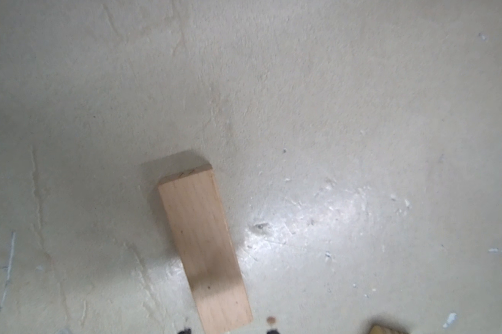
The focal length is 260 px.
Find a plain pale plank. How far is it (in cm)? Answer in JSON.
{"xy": [189, 189], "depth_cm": 10.9}
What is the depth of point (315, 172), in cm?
13.0
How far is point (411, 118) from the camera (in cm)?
13.1
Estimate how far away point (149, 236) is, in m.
0.126
